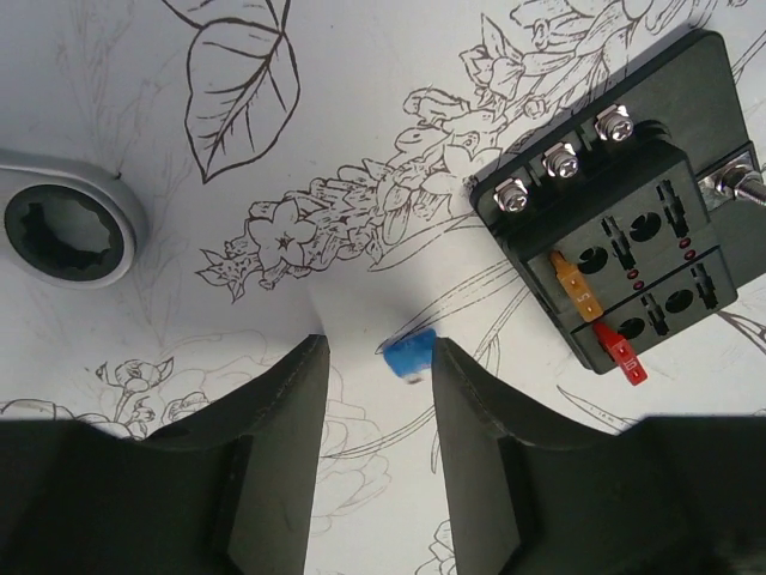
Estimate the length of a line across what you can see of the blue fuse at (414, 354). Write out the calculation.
Physical size ≈ 1.3 cm
Endpoints: (406, 338), (423, 371)
Size in pixels = √((423 - 406)² + (371 - 338)²) = 37 px
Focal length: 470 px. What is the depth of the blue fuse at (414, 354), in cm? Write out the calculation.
Distance = focal length × physical size / size in pixels = 470 × 1.3 / 37 = 16.5 cm
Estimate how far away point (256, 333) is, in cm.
14.9
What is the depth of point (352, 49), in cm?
10.8
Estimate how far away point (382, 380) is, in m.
0.166
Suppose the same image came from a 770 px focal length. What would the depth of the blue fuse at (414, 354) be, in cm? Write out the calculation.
Distance = focal length × physical size / size in pixels = 770 × 1.3 / 37 = 27.1 cm
